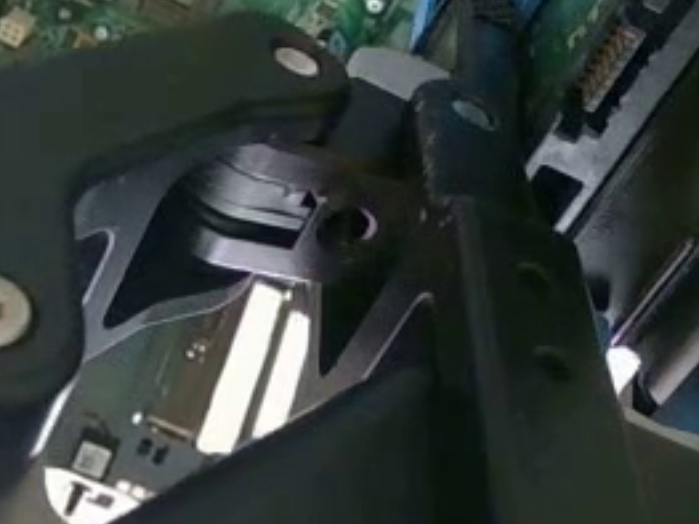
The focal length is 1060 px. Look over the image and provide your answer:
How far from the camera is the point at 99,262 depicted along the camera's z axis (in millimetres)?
97

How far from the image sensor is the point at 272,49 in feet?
0.365

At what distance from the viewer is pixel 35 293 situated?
0.074 metres

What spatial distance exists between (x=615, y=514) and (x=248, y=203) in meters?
0.056

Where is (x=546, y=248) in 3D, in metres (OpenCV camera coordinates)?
(0.018, -0.001, 0.094)

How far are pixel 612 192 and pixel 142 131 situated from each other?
0.197ft

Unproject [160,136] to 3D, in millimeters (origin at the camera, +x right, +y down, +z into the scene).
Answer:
(-16, -11, 92)

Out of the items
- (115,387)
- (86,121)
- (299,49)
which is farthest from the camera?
(115,387)

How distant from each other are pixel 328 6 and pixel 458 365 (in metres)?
0.383

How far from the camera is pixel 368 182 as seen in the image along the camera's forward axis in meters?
0.115

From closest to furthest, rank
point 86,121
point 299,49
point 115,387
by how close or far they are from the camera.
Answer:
point 86,121, point 299,49, point 115,387

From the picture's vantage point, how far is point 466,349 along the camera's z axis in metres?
0.081

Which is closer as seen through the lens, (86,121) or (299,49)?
(86,121)

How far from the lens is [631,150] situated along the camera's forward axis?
0.122 meters

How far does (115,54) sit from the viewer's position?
99 millimetres

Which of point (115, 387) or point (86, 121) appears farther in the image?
point (115, 387)

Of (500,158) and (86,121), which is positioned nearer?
(86,121)

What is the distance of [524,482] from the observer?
0.230 ft

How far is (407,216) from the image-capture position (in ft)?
0.365

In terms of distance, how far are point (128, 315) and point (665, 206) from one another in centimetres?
6.3

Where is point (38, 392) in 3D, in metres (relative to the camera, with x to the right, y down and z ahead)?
(-0.019, 0.008, 0.069)

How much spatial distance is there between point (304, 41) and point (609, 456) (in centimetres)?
5.9
